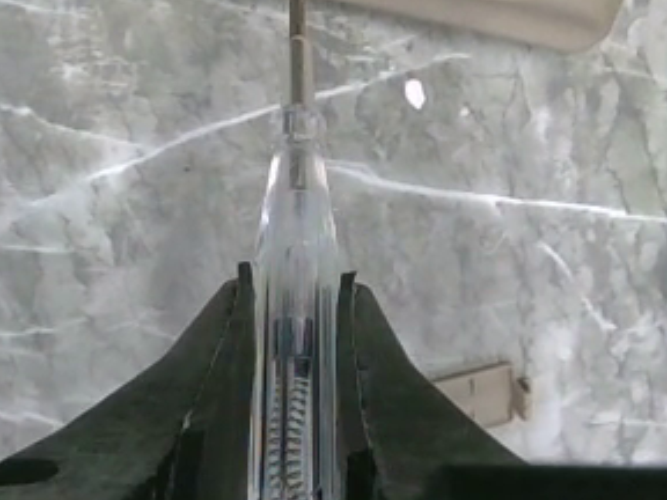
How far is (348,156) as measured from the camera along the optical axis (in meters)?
0.23

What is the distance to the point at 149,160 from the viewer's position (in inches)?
8.68

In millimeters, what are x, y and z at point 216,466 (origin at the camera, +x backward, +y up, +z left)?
(-90, -21, 11)

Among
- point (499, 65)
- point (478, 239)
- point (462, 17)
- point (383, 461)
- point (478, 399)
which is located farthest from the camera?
point (478, 399)

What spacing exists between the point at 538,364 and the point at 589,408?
0.098 feet

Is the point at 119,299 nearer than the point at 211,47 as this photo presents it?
No

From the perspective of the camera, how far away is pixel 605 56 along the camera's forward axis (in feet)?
0.79

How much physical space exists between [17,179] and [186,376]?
12.8 cm

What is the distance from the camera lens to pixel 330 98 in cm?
22.6

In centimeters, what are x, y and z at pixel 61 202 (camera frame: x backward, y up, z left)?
(-21.9, 1.2, 6.6)

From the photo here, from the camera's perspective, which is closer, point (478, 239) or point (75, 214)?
point (75, 214)

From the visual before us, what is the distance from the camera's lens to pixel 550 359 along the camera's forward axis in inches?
11.34

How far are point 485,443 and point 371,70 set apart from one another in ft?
0.50

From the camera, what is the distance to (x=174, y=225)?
0.23 m

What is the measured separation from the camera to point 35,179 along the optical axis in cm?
21.5

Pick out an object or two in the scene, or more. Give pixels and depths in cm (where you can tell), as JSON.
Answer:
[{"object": "small beige battery cover", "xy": [475, 390], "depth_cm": 28.2}, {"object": "clear-handled screwdriver", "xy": [292, 336]}]

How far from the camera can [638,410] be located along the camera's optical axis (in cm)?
31.0
